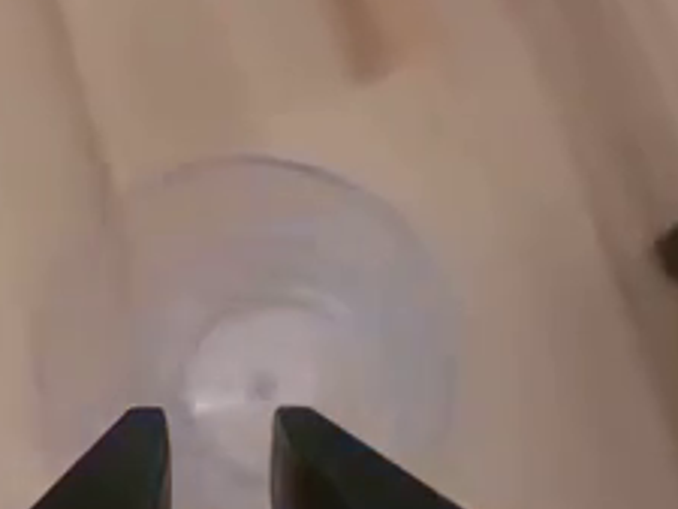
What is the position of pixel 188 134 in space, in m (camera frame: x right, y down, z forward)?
(-0.043, -0.034, 0.272)

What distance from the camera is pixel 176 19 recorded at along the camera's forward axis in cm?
28.0

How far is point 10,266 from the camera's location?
0.264m

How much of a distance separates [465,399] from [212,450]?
0.216 ft

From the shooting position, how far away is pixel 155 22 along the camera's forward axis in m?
0.280

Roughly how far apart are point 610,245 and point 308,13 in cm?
10.2

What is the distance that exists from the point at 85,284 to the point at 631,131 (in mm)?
151

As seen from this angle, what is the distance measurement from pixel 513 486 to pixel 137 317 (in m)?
0.105

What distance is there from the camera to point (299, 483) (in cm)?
9.2

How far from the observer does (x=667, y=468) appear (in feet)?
0.851

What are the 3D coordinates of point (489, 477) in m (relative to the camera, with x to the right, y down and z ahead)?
(0.036, 0.056, 0.254)

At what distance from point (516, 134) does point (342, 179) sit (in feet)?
0.157

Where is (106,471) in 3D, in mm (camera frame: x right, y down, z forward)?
(-20, 19, 84)

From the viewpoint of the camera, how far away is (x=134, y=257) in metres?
0.265

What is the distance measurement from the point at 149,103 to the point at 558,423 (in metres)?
0.138

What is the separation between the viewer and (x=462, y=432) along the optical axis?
25.6cm

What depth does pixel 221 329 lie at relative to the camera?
0.853 ft

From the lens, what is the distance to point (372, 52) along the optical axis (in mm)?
281
